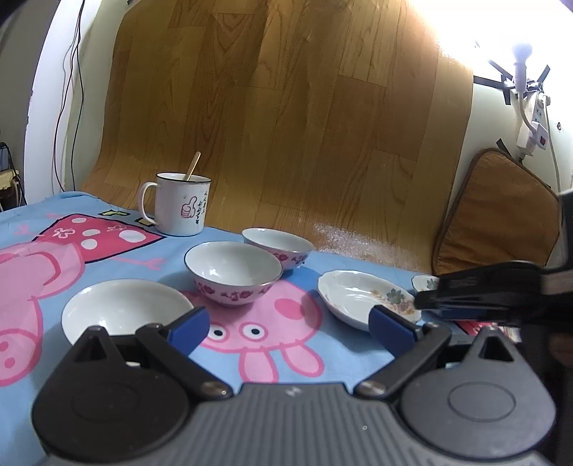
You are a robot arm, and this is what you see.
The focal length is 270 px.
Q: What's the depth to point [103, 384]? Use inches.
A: Approximately 1.9 in
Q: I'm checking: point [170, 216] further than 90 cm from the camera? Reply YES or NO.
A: NO
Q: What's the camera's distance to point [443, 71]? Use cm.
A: Approximately 36.7 cm
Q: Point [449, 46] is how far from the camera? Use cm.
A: Approximately 34.3 cm
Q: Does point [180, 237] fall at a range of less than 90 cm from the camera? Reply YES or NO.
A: YES
